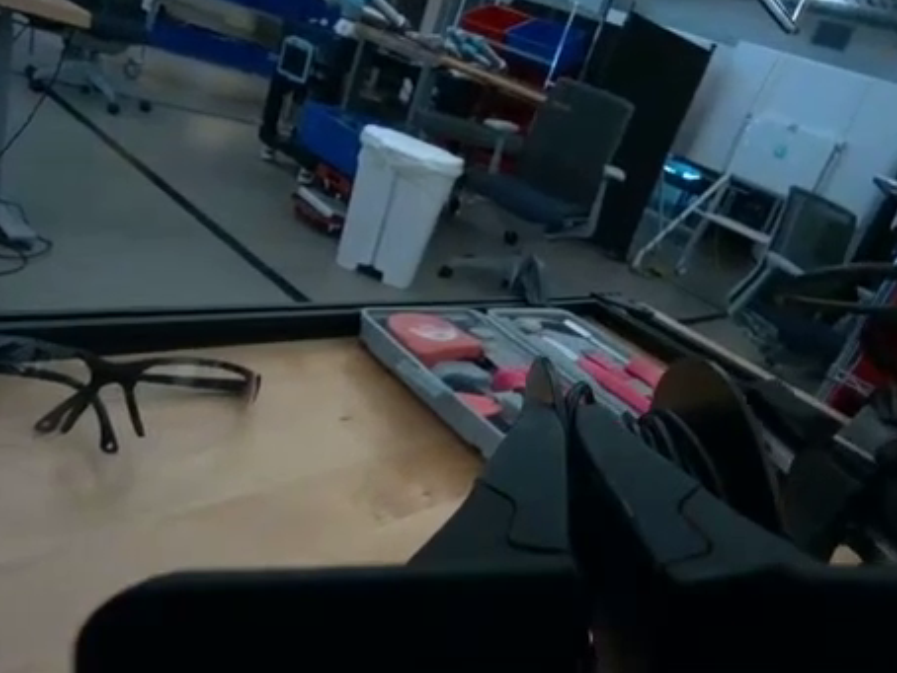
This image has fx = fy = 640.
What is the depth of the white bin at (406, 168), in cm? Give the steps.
True span ≈ 38.1 cm
Edge pixels: (352, 193), (436, 223)
Span in the image = sqrt((436 - 352)^2 + (223 - 193)^2) = 89 px
Distance from the camera = focal length * true span / span in the image = 640 * 38.1 / 89 = 274.0 cm
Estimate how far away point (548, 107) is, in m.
3.405
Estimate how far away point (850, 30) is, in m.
4.201
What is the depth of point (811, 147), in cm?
404.2
